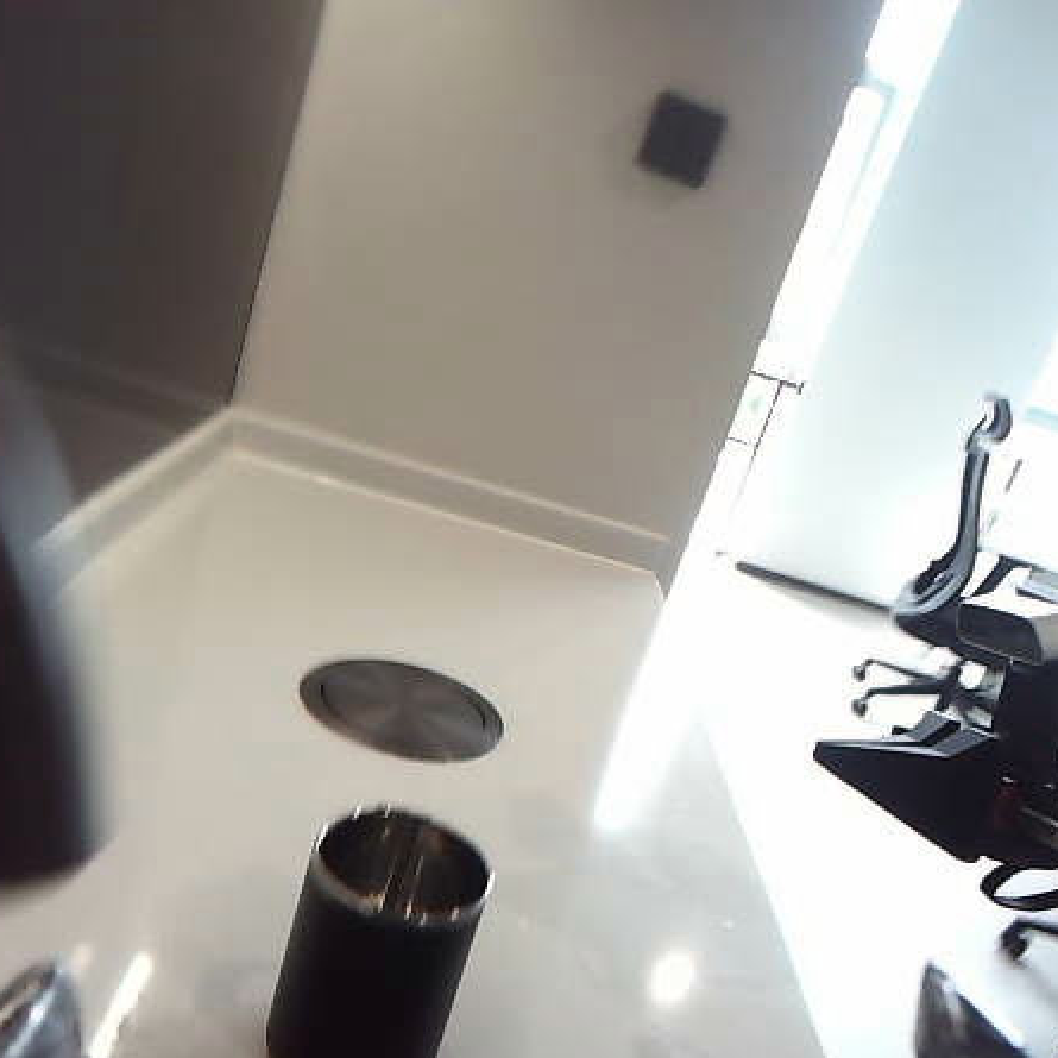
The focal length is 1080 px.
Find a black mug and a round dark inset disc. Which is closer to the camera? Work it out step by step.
Black mug: pixel (398, 885), depth ≈ 53.8 cm
Round dark inset disc: pixel (410, 712), depth ≈ 87.0 cm
Comparison: 53.8 < 87.0
Closer to the camera: black mug
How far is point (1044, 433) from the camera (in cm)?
417.5
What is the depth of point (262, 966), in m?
0.571
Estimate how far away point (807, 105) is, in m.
1.274
